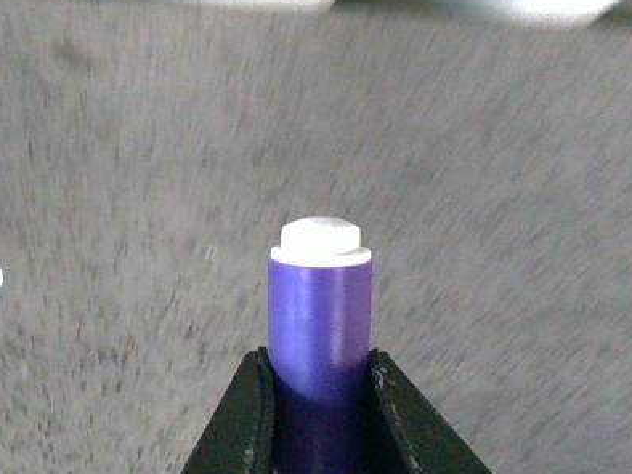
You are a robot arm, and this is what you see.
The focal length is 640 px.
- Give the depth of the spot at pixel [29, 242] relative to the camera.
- Around 194mm.
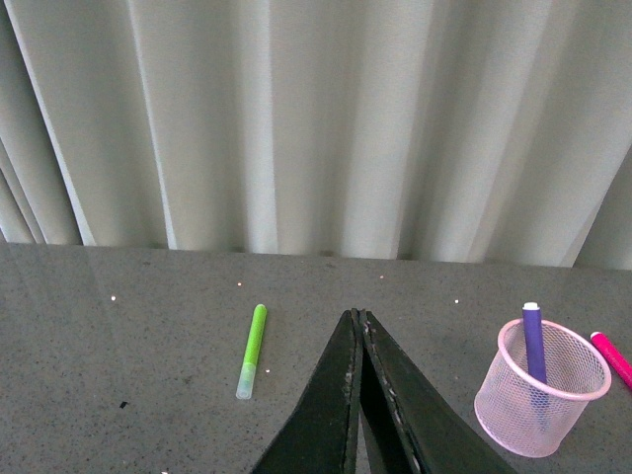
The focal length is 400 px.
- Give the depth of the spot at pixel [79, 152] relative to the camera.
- Around 542mm.
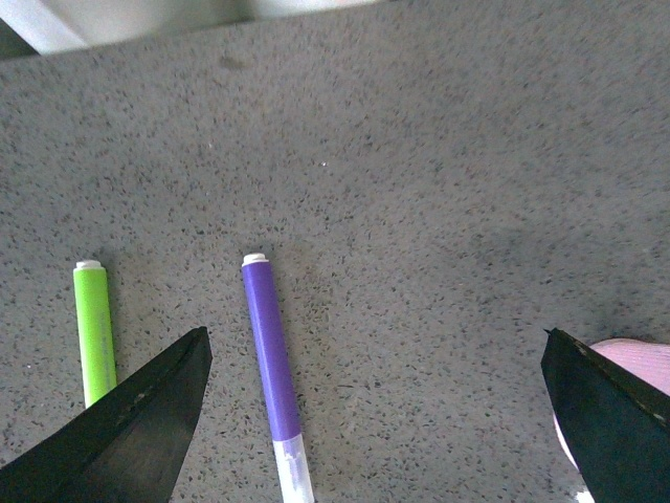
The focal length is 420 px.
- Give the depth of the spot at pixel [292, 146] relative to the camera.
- Around 246mm.
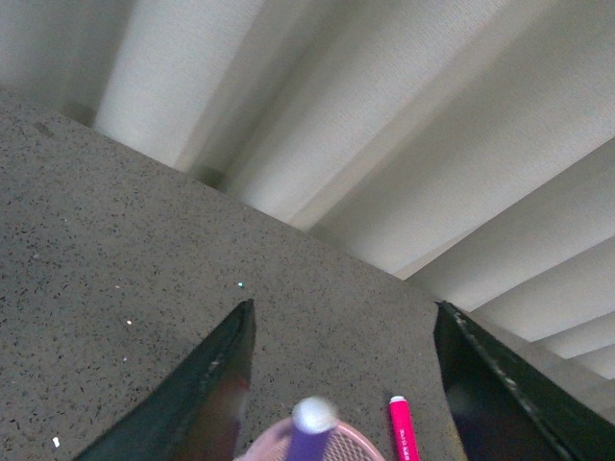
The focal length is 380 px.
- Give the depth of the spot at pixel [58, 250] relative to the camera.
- Around 242mm.
